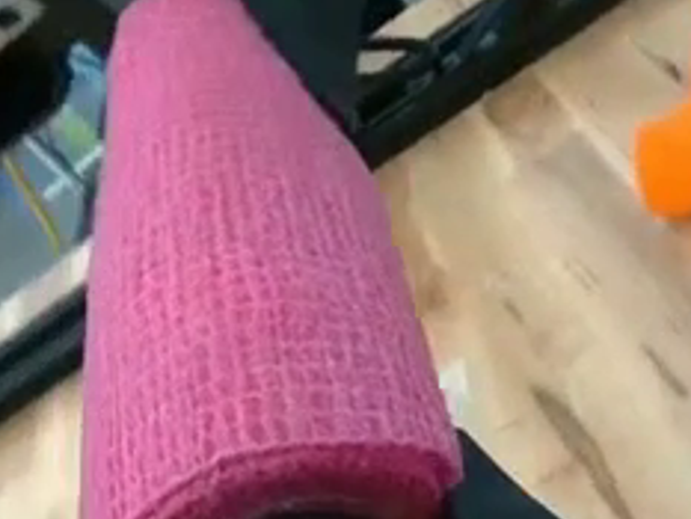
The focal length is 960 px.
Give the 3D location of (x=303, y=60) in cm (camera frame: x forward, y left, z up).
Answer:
(17.5, 0.8, 3.5)

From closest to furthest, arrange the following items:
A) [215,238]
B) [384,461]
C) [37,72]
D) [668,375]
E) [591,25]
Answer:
1. [384,461]
2. [215,238]
3. [37,72]
4. [668,375]
5. [591,25]

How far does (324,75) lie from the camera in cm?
17.7

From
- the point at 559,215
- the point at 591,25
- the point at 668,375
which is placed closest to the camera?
the point at 668,375

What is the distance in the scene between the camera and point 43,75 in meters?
0.243

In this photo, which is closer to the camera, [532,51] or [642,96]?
[642,96]

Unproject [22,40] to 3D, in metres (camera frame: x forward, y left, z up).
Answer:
(0.235, 0.079, 0.054)

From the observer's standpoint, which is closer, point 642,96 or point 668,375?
point 668,375

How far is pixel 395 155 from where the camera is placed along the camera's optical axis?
0.591m

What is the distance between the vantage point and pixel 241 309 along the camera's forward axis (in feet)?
0.336

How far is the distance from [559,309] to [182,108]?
0.964ft

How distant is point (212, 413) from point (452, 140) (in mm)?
489

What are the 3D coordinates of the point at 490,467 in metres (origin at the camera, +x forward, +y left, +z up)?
(0.096, -0.014, -0.021)

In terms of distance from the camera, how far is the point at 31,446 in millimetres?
606

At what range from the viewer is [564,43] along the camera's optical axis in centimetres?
56.7

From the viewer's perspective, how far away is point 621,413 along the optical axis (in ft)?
1.152

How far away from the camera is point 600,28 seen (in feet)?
1.829

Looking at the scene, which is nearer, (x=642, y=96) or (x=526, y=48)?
(x=642, y=96)

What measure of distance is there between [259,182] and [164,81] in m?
0.038

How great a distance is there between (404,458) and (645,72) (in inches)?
17.69

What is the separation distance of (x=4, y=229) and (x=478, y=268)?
3518 mm

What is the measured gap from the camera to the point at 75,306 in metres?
0.682

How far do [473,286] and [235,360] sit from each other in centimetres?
36.8
